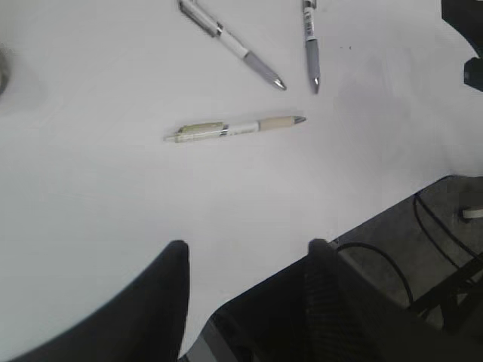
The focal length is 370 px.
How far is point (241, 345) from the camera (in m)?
0.732
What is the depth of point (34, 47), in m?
0.328
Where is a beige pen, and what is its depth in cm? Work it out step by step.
Location: (197, 132)
Endpoints: (167, 136), (303, 117)
Apparent size = sqrt((303 - 167)^2 + (136 - 117)^2) = 137 px
True size: about 14.2 cm
Distance = focal length * true size / apparent size = 370 * 14.2 / 137 = 38.4 cm
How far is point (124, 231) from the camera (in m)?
0.350
